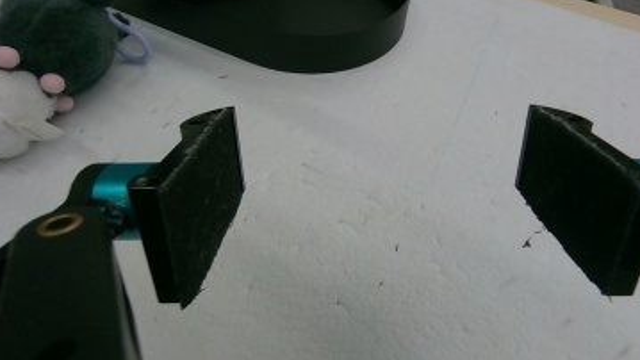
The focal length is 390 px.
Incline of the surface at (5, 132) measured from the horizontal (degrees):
85
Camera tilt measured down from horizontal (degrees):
54
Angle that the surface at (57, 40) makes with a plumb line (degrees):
28
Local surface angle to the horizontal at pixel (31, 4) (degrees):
30
